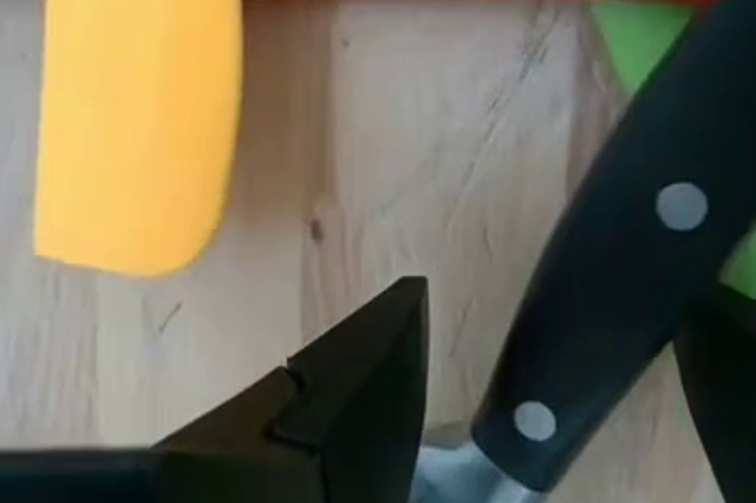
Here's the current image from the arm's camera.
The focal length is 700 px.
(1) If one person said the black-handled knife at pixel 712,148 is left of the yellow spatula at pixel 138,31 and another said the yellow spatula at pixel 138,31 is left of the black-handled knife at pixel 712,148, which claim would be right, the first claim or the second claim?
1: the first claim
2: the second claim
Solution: 2
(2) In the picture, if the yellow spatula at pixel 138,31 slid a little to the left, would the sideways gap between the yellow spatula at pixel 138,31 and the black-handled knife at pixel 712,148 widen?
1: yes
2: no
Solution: 1
